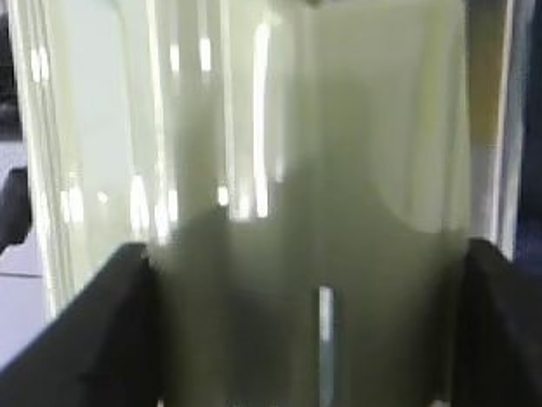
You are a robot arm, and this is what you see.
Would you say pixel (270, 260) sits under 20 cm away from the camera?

yes

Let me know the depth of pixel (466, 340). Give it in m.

0.11

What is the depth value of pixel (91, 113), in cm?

13

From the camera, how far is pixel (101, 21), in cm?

12

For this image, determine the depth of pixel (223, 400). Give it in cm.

11

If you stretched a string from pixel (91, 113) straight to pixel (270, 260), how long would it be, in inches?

2

